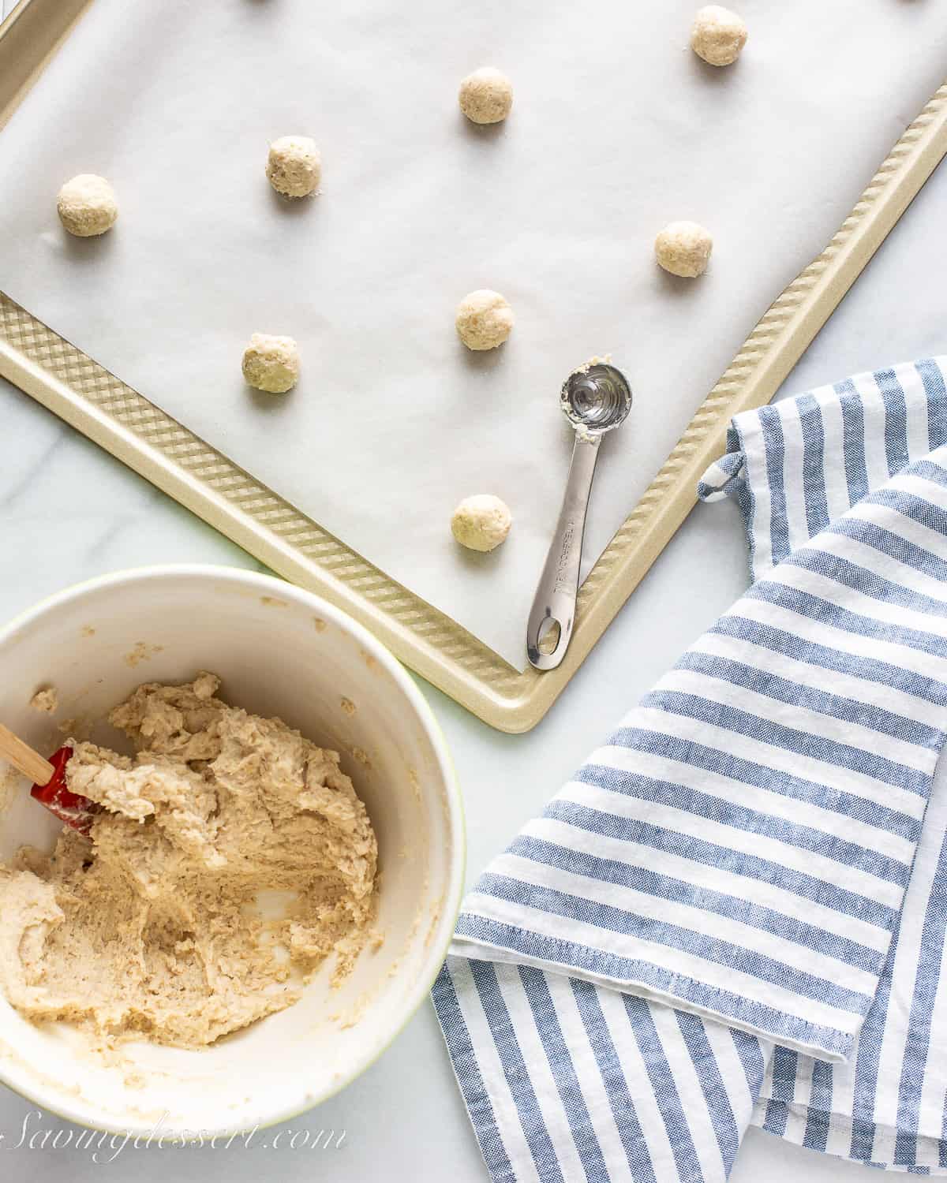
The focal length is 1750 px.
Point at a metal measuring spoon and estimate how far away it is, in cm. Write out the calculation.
Location: (561, 568)
Edge pixels: (542, 667), (604, 362)
Apparent size = sqrt((604 - 542)**2 + (667 - 362)**2) = 311 px
Real size ~ 12.8 cm
Distance from the camera = focal length * real size / apparent size = 1750 * 12.8 / 311 = 72.0 cm
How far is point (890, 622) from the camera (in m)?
0.702
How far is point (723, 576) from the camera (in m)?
0.729
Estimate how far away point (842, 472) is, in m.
0.723
